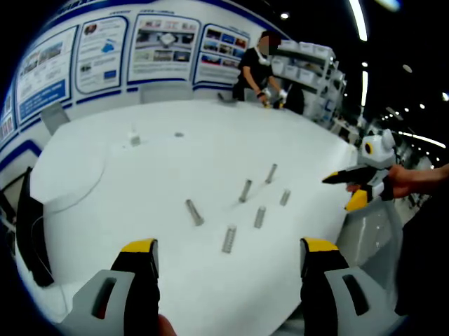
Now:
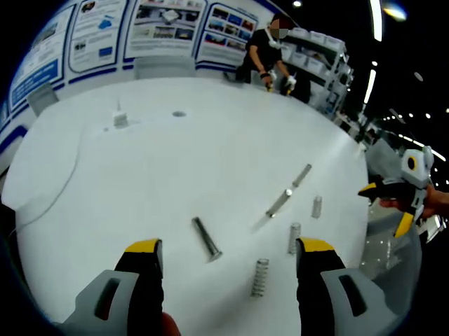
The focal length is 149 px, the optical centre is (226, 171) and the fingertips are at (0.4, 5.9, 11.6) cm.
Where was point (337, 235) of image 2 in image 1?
[307, 219]
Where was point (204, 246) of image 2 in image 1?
[193, 217]
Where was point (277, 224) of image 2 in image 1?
[247, 207]
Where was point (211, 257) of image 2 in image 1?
[197, 224]
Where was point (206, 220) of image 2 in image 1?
[196, 202]
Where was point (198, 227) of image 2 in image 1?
[189, 205]
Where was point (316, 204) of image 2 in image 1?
[284, 194]
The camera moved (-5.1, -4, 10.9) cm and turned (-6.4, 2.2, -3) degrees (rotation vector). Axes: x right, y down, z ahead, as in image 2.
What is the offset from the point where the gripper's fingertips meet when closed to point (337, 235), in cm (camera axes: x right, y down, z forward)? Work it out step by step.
Same point in image 1: (307, 219)
Lens distortion: too large to triangulate
Estimated depth ≈ 22.4 cm
Right of the camera ≈ 23.0 cm
Down from the camera ≈ 13.3 cm
Offset = (right, down, depth) − fingertips = (23.0, 13.3, 22.4) − (0.4, 5.9, 11.6) = (22.6, 7.4, 10.8) cm
Would closing now pinch that exact spot? no
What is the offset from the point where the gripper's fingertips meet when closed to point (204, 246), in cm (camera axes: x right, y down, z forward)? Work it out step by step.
Same point in image 1: (193, 217)
Lens distortion: too large to triangulate
Estimated depth ≈ 16.8 cm
Right of the camera ≈ -2.8 cm
Down from the camera ≈ 9.4 cm
Offset = (right, down, depth) − fingertips = (-2.8, 9.4, 16.8) − (0.4, 5.9, 11.6) = (-3.2, 3.5, 5.2) cm
Would closing now pinch that exact spot? no
